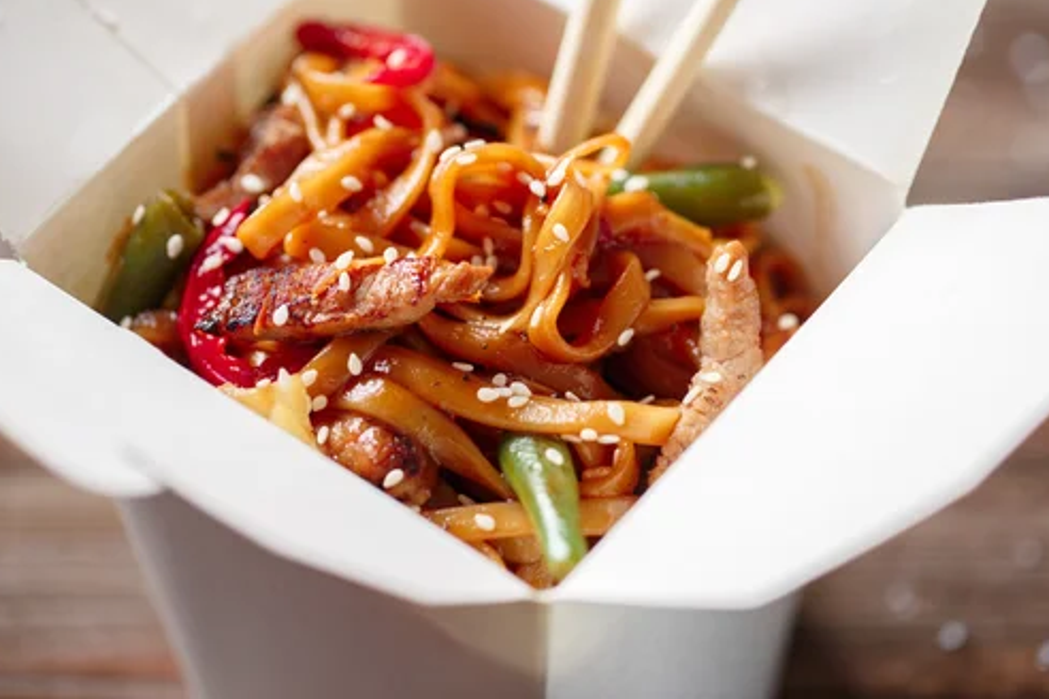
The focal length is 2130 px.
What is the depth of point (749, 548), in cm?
25.9
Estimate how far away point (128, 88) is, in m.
0.329
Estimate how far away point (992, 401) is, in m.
0.269
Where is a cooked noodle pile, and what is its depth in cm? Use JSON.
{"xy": [467, 293], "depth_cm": 30.5}
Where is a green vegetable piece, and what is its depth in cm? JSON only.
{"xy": [711, 192], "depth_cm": 34.0}
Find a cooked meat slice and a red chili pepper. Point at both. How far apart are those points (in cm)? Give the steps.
Cooked meat slice: pixel (333, 303), depth ≈ 30.2 cm
Red chili pepper: pixel (207, 299), depth ≈ 32.1 cm
Gap in the image plane ≈ 2.1 cm
Depth gap = 32.1 - 30.2 = 1.9 cm
Distance = sqrt(gap in the image plane^2 + depth gap^2) = sqrt(2.1^2 + 1.9^2) = 2.8 cm
